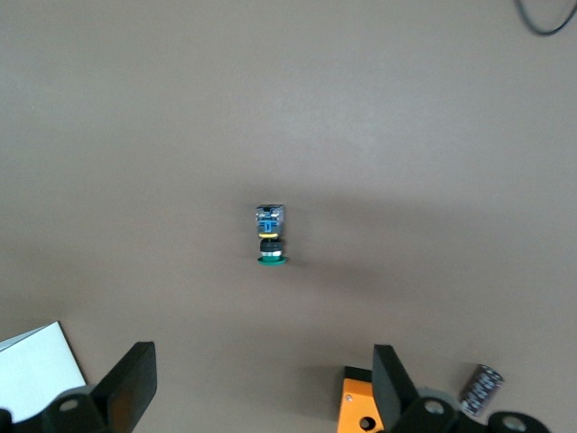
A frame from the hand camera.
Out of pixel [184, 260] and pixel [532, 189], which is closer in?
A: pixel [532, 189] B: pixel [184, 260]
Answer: A
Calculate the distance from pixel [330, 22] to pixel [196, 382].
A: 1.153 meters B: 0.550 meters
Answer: B
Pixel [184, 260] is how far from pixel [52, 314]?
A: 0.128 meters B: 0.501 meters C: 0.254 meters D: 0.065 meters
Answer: C
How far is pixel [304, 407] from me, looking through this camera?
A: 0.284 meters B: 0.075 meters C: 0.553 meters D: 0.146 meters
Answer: C
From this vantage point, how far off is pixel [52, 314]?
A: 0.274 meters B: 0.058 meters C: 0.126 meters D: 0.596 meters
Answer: D
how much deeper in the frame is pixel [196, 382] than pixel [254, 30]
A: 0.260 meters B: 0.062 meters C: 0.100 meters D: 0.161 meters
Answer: C
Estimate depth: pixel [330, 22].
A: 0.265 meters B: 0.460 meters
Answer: B
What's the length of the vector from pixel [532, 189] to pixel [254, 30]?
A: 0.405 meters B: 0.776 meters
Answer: A
